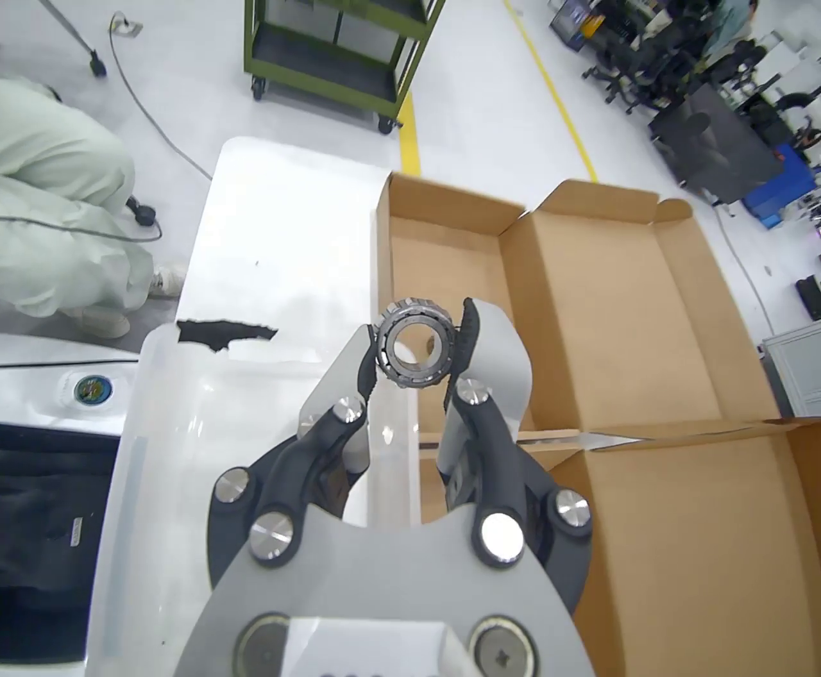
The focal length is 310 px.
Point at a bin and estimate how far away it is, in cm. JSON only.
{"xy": [167, 410], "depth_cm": 27.1}
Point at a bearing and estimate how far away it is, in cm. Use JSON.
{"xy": [415, 379], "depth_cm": 12.8}
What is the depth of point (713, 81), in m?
2.16
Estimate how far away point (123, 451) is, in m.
0.18
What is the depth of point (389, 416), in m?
0.28
